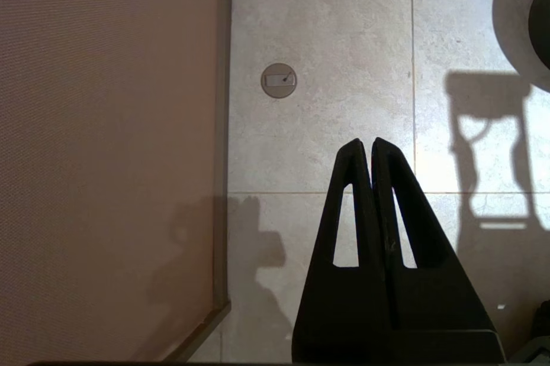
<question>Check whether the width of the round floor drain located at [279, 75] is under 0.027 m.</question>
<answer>No</answer>
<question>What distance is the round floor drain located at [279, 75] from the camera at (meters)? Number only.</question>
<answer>0.630</answer>
